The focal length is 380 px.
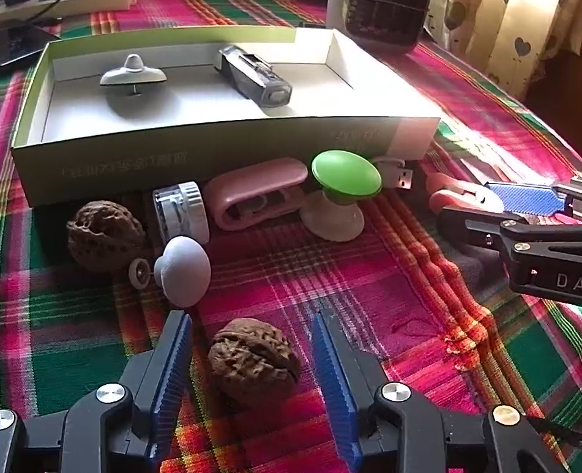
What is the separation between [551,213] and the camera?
187 millimetres

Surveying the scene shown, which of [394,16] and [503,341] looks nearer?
[503,341]

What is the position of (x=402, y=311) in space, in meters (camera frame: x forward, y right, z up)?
(0.161, 0.050, -0.033)

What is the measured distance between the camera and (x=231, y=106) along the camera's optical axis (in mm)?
242

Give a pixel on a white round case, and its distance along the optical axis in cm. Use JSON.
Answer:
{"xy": [178, 213], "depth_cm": 14.1}

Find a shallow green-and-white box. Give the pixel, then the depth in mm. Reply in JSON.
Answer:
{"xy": [226, 151], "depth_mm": 177}

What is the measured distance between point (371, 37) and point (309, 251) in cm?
31.0

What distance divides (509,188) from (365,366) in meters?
0.17

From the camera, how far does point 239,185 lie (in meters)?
0.16

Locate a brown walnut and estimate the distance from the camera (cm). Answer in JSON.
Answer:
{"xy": [254, 361], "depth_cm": 11.1}

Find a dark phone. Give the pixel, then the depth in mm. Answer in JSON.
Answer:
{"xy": [13, 44], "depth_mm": 256}

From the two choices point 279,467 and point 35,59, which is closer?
point 279,467

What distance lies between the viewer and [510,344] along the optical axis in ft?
0.52

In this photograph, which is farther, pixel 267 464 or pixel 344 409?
pixel 267 464

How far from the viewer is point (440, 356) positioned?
5.85 inches

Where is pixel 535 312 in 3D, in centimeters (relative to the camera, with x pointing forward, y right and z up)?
(17.6, 13.8, -4.3)

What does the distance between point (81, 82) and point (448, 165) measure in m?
0.28

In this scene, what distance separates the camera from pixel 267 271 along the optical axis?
0.16m

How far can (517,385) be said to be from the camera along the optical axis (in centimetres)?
14.4

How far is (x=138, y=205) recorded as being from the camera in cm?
17.0

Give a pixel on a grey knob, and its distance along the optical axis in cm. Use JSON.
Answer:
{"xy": [183, 271], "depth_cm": 12.7}

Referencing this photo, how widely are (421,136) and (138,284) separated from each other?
187 mm

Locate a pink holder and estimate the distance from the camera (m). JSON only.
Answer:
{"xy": [251, 196], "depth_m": 0.161}
